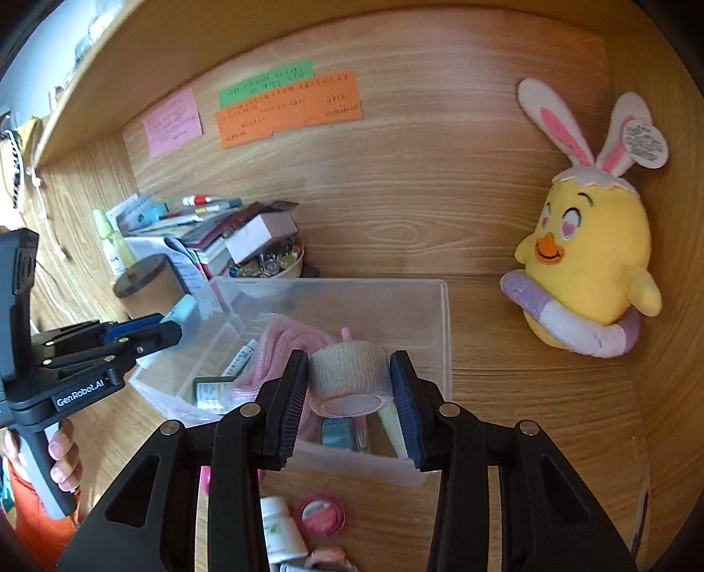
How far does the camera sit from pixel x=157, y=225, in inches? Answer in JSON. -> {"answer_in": 12.4}
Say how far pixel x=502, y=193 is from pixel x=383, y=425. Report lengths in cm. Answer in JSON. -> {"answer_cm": 28.3}
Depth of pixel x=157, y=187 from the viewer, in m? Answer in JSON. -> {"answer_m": 0.400}
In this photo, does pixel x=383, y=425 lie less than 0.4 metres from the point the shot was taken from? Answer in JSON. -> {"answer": true}
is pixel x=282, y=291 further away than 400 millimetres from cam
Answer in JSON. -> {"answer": false}
